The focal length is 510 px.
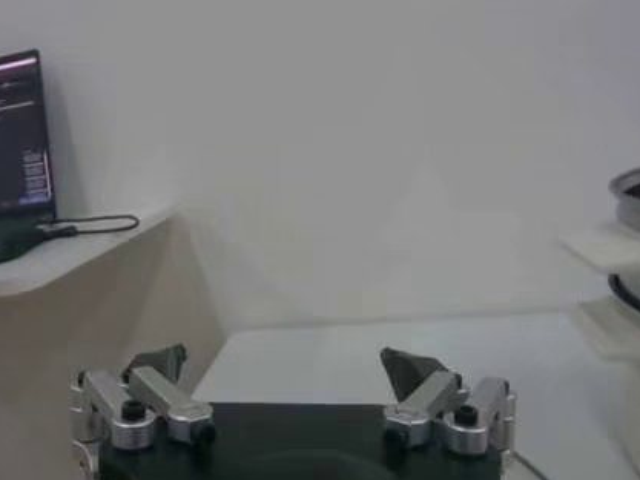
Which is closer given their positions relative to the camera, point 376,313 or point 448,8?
point 448,8

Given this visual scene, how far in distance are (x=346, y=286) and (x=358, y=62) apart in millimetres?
313

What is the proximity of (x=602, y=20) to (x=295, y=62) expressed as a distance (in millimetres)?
375

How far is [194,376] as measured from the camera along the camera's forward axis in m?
0.814

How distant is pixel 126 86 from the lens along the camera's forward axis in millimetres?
723

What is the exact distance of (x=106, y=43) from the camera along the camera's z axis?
71.3 centimetres

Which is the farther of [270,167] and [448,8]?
[270,167]

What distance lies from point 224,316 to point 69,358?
31.0cm

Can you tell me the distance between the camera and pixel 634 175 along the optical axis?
0.445 m

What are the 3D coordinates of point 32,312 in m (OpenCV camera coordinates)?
(-0.503, 0.127, 0.835)

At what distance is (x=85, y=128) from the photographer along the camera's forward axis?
74.6 centimetres

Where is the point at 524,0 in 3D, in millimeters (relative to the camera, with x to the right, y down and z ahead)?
(248, -294, 640)

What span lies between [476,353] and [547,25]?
40.9 centimetres

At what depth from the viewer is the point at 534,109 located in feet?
2.183

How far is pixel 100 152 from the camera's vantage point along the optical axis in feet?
2.465

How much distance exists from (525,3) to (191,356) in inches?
27.10

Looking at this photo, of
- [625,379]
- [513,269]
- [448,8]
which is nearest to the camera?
[625,379]

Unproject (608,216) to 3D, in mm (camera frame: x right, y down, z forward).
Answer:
(365, -30, 682)

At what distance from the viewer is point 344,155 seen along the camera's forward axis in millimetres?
708

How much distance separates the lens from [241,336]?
0.764m

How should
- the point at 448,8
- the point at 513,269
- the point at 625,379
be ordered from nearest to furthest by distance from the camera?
the point at 625,379, the point at 448,8, the point at 513,269

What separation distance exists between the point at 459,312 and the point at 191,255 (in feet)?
1.322
